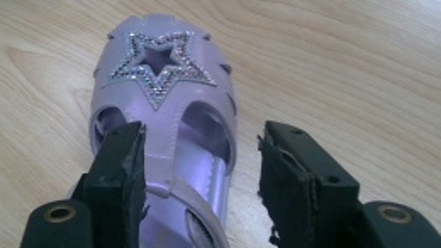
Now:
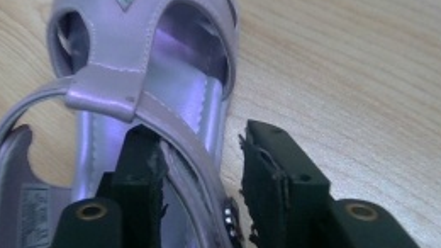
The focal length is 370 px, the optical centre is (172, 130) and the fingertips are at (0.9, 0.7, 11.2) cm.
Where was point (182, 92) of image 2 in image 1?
[193, 168]
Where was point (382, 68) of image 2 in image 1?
[351, 151]
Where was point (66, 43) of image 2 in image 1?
[100, 125]
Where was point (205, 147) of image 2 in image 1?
[213, 212]
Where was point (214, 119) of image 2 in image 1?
[219, 191]
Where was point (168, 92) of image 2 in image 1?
[182, 168]
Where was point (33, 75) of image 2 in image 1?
[67, 149]
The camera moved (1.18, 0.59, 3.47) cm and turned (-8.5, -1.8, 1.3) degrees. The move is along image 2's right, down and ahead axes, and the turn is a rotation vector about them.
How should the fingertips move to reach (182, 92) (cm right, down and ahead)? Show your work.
In image 1: (193, 168)
Lens distortion: small
With the camera's turn undone = (193, 168) rotated by (8.5, 1.8, -1.3) degrees = (205, 112)
Shift in x = 205 - 182 = 23 px
Pixels from centre = 205 - 172 = 33 px
Depth = (focal length * move right - pixels from centre * move ahead) / shift = (370 * 1.18 - 33 * 3.47) / 23 = (436.6 - 114.51) / 23 = 322.09 / 23 = 14.0 cm
Right of the camera = (x - centre x) * depth / focal length = (182 - 172) * 14.0 / 370 = 0.4 cm
Down from the camera = (y - centre y) * depth / focal length = (92 - 130) * 14.0 / 370 = -1.4 cm
From the fingertips = (right, down, depth) - fingertips = (0.4, -1.4, 14.0) - (0.9, 0.7, 11.2) = (-0.5, -2.1, 2.8) cm
Would the fingertips close on that exact spot? no
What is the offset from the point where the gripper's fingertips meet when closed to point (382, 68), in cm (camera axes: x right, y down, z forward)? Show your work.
In image 1: (351, 151)
Lens distortion: small
With the camera's turn undone = (351, 151) rotated by (8.5, 1.8, -1.3) degrees = (366, 92)
Shift in y = 92 - 68 = 24 px
Pixels from centre = 92 - 130 = -38 px
Depth = (focal length * move down - pixels from centre * move ahead) / shift = (370 * 0.59 - (-38) * 3.47) / 24 = (218.3 - (-131.86)) / 24 = 350.16 / 24 = 14.6 cm
Right of the camera = (x - centre x) * depth / focal length = (382 - 172) * 14.6 / 370 = 8.3 cm
Down from the camera = (y - centre y) * depth / focal length = (68 - 130) * 14.6 / 370 = -2.4 cm
From the fingertips = (right, down, depth) - fingertips = (8.3, -2.4, 14.6) - (0.9, 0.7, 11.2) = (7.4, -3.1, 3.4) cm
Would the fingertips close on that exact spot? no
